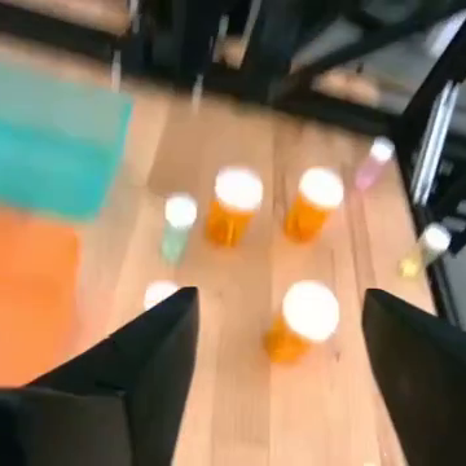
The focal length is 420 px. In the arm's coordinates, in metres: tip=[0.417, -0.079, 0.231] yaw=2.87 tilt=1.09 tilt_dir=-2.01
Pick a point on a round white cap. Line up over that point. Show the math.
Round white cap: pixel (237, 188)
Where the gripper would land: below the image
Gap right in the image ~ 0.035 m
Gap up in the image ~ 0.232 m
Image right, in the arm's axes = (cos(yaw), sin(yaw)) = (cos(2.87), sin(2.87)) = (-0.963, 0.268)
Image up, in the arm's axes = (-sin(yaw), cos(yaw)) = (-0.268, -0.963)
Move = gap right * image right + gap up * image up = 0.035 * (-0.963, 0.268) + 0.232 * (-0.268, -0.963) = (-0.096, -0.214) m
Goal = tip + move = (0.417, -0.079) + (-0.096, -0.214) = (0.321, -0.293) m
Length of the move = sqrt((-0.096)**2 + (-0.214)**2) = 0.235 m
Lined up to begin with (within 0.02 m)? 0.235 >= 0.02, so no
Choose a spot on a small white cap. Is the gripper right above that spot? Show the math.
Small white cap: pixel (180, 205)
Where the gripper would land: below the image
Gap right in the image ~ -0.015 m
Gap up in the image ~ 0.201 m
Image right, in the arm's axes = (cos(yaw), sin(yaw)) = (cos(2.87), sin(2.87)) = (-0.963, 0.268)
Image up, in the arm's axes = (-sin(yaw), cos(yaw)) = (-0.268, -0.963)
Move = gap right * image right + gap up * image up = -0.015 * (-0.963, 0.268) + 0.201 * (-0.268, -0.963) = (-0.039, -0.198) m
Goal = tip + move = (0.417, -0.079) + (-0.039, -0.198) = (0.378, -0.277) m
Length of the move = sqrt((-0.039)**2 + (-0.198)**2) = 0.202 m
Lined up (within 0.02 m)? 0.202 >= 0.02, so no
